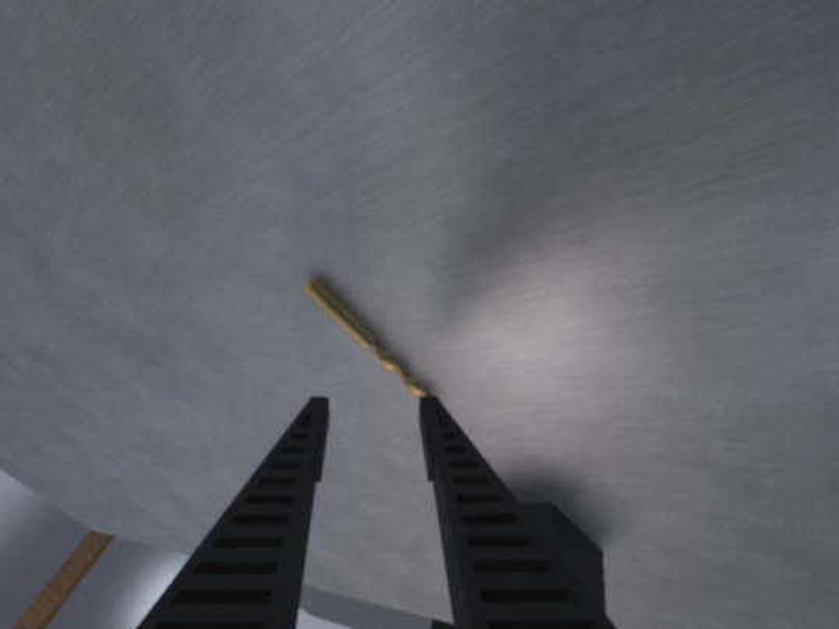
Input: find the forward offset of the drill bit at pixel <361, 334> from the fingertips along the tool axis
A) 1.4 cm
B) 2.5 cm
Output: B
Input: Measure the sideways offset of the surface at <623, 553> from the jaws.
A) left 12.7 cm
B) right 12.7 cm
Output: B
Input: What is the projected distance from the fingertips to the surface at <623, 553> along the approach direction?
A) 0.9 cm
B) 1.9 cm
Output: B
